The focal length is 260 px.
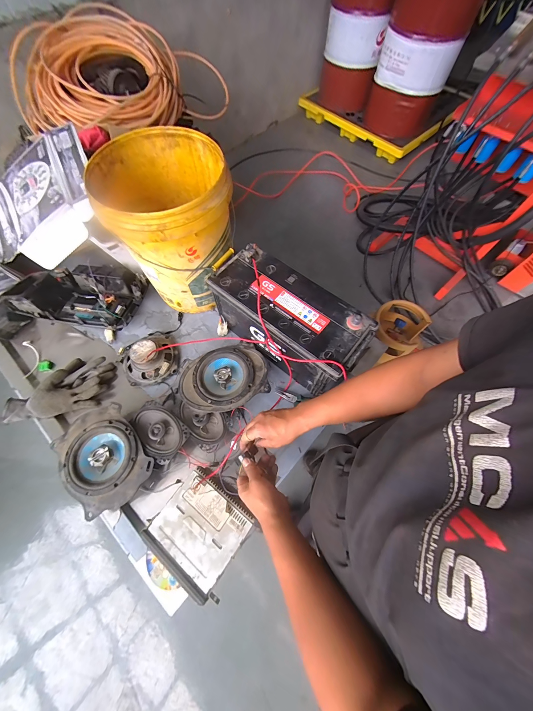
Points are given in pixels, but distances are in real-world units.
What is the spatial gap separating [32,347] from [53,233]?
325 mm

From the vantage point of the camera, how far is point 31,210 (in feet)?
2.22

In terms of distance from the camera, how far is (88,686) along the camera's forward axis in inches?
43.22

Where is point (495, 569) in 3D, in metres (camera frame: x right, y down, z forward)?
(0.149, 0.139, 0.167)

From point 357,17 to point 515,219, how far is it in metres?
0.84

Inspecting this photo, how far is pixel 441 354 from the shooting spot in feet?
1.23

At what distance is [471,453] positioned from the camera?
0.742ft

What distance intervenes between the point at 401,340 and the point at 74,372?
98.2 cm

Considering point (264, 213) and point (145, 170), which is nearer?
point (145, 170)

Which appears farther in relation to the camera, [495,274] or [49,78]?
[495,274]

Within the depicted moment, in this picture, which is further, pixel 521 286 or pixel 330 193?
pixel 330 193

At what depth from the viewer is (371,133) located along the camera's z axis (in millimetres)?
1201

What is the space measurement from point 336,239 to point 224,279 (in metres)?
1.18

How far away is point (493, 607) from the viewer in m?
0.16

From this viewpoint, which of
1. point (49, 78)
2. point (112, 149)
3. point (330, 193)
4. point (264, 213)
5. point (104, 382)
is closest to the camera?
point (112, 149)

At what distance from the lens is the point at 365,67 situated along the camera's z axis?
90.0 cm

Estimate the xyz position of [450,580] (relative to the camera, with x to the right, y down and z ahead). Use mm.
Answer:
(132, 162, 186)

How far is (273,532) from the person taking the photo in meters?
0.43

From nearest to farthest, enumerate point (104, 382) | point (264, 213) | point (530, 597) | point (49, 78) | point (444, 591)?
point (530, 597), point (444, 591), point (104, 382), point (49, 78), point (264, 213)

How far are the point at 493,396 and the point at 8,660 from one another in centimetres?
204.9

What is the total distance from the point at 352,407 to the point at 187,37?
163.2cm

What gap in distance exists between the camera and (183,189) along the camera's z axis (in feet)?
2.24

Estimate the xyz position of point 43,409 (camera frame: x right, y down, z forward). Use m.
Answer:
(-0.562, 0.137, 0.647)
